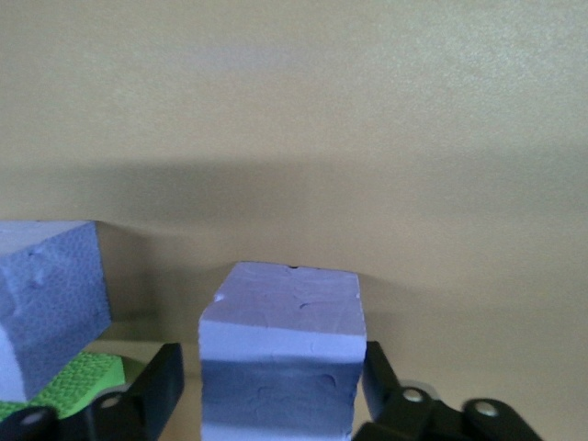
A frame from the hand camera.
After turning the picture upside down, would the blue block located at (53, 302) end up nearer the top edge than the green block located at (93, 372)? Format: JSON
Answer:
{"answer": "no"}
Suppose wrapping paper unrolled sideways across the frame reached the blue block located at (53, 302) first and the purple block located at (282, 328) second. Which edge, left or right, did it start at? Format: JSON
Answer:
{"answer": "left"}
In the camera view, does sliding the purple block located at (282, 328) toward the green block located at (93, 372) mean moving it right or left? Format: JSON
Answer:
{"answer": "left"}
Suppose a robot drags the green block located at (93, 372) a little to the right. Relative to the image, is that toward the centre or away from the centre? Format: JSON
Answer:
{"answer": "toward the centre"}
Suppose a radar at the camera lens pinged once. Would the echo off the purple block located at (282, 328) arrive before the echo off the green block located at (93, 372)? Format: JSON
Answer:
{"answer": "yes"}
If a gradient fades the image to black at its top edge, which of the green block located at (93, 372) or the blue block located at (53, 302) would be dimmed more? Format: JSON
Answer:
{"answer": "the blue block"}
